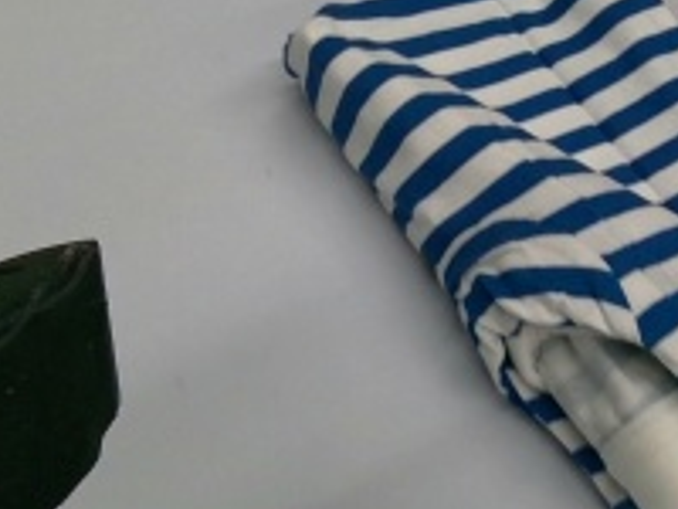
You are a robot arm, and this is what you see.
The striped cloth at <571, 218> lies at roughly 205 millimeters from the camera.
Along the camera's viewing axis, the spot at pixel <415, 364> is 225 millimeters out.
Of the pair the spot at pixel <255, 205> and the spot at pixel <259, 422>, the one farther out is the spot at pixel <255, 205>.
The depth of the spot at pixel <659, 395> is 187 millimeters.
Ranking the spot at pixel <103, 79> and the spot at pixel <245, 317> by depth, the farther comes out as the spot at pixel <103, 79>.
